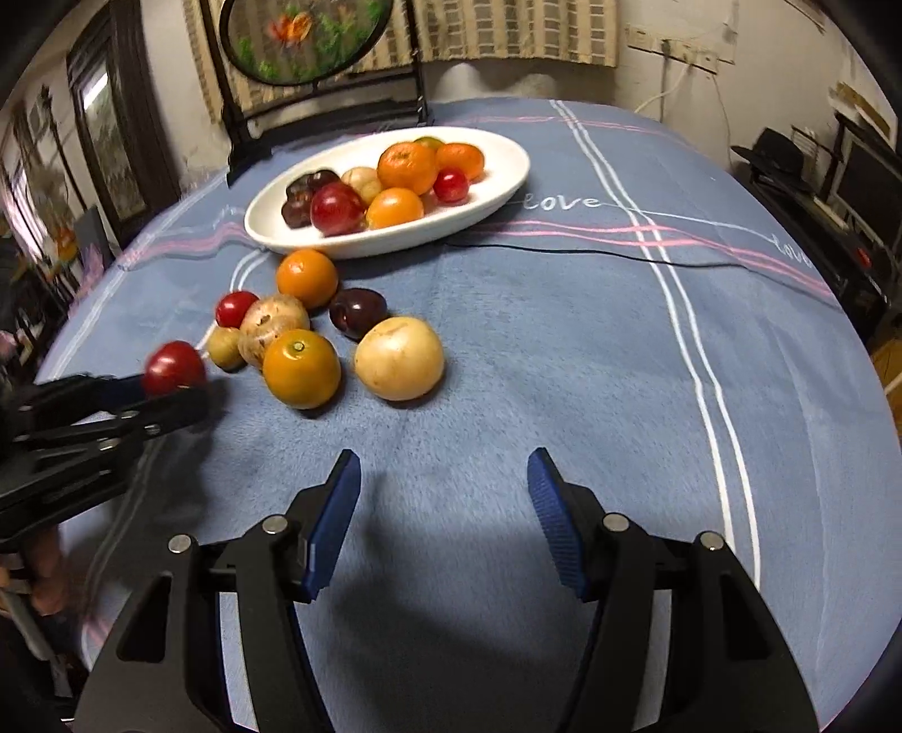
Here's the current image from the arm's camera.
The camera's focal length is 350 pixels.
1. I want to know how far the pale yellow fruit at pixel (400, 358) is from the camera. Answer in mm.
137 mm or so.
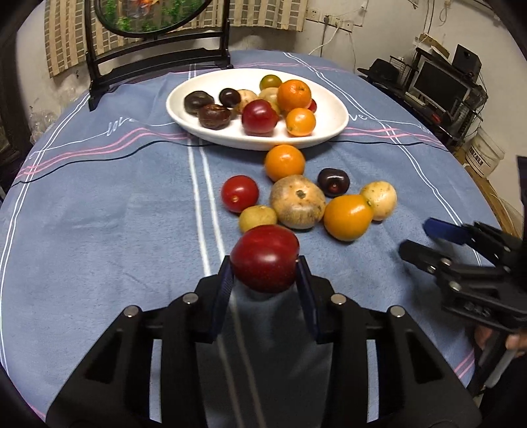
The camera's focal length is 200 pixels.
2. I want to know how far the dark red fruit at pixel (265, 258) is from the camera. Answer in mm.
98 mm or so.
